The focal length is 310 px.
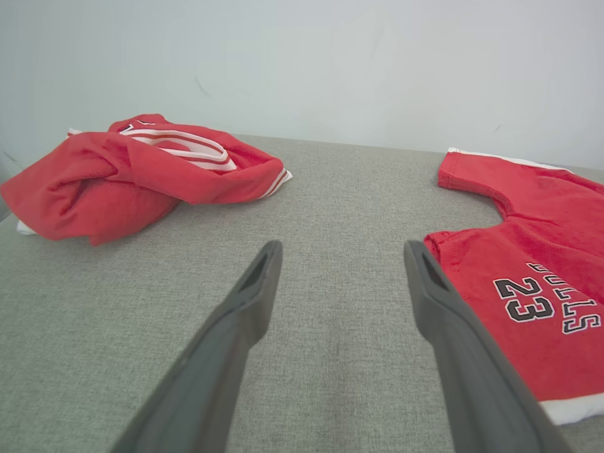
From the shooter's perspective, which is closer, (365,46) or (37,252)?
(37,252)

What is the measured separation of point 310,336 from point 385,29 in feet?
1.64

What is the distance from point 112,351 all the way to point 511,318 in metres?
0.25

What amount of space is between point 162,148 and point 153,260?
85 mm

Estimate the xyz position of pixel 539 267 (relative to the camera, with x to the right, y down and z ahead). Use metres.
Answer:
(0.179, 0.032, 0.212)

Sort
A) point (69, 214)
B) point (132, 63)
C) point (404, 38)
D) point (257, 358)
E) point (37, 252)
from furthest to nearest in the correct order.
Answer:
point (132, 63) → point (404, 38) → point (37, 252) → point (69, 214) → point (257, 358)

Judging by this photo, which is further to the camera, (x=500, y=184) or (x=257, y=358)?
(x=500, y=184)

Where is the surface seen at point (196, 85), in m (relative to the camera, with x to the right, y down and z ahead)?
(-0.191, -0.257, 0.572)

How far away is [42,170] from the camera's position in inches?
9.30

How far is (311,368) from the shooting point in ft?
0.60

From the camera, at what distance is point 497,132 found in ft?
1.82

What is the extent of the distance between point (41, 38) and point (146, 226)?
537 millimetres

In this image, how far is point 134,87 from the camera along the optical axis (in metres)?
0.59

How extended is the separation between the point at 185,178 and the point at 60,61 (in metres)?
0.55

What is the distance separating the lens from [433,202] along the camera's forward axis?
0.29m

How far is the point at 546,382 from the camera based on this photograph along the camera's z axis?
0.17 metres

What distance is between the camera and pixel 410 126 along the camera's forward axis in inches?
22.39

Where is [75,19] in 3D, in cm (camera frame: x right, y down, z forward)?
(-38.0, -34.7, 52.4)

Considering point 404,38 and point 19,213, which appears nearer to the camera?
point 19,213

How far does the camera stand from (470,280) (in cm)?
21.6

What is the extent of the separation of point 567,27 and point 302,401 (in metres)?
0.67

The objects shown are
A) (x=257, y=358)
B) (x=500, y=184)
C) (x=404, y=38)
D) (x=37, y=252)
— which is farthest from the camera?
(x=404, y=38)

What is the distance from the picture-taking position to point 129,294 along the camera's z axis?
223 millimetres
